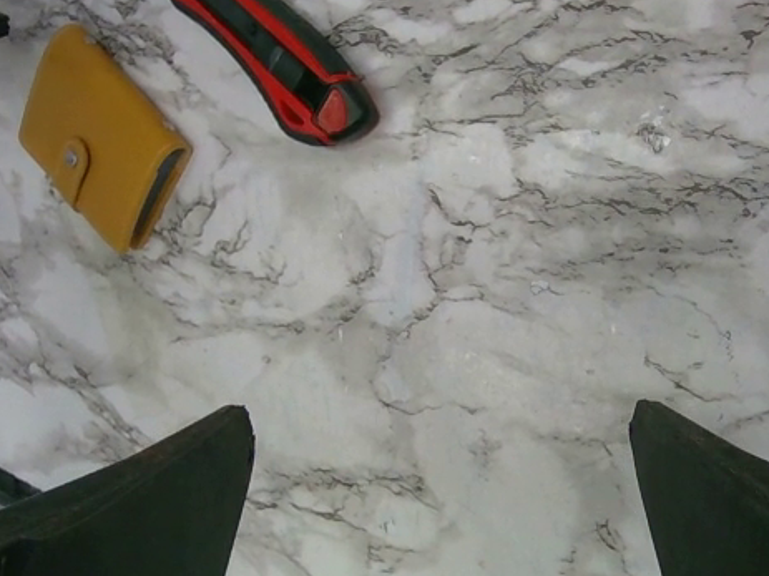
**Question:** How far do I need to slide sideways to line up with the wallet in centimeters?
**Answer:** 18.4 left

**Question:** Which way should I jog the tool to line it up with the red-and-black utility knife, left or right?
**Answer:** left

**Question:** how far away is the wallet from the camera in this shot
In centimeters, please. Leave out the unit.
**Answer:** 34.0

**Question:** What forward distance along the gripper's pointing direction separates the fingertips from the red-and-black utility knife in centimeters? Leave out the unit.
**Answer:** 17.2

